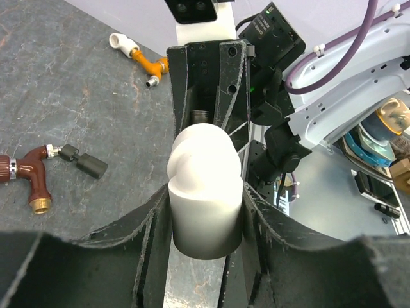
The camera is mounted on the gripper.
So how far away from us is the white elbow fitting seen at (204, 164) in this picture?
Options: 246 millimetres | 114 millimetres

114 millimetres

